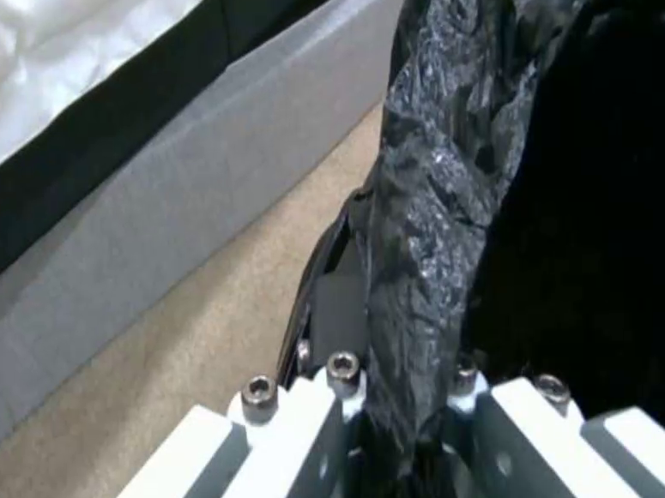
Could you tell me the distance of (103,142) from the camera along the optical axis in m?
0.418

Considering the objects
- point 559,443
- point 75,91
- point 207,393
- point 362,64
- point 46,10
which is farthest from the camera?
point 362,64

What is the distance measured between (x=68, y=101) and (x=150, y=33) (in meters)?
0.084

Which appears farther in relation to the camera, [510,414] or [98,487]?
[98,487]

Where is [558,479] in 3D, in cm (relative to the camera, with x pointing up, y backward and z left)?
(-2.8, -6.7, -3.7)

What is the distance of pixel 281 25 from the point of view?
2.007ft

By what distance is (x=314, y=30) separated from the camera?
0.630 metres

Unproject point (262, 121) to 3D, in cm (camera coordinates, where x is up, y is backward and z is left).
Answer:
(13.5, -59.4, 9.9)

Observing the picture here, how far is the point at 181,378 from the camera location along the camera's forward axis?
52.2cm

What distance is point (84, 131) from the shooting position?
393mm

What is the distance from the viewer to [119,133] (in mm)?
431

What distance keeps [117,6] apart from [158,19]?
0.043 metres

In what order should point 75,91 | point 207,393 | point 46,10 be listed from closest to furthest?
point 46,10
point 75,91
point 207,393

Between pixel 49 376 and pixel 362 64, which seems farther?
pixel 362 64

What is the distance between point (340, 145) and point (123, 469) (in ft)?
1.702

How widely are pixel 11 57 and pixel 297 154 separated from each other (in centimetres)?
43.1

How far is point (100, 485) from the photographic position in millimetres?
449

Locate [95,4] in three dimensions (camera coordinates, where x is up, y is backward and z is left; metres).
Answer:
(0.139, -0.318, 0.180)

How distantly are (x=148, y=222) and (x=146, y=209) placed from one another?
16 millimetres

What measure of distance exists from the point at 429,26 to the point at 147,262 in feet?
1.627

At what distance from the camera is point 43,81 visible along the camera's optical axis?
1.035ft

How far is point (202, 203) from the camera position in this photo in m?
0.567

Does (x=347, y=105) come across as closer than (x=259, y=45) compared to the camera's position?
No
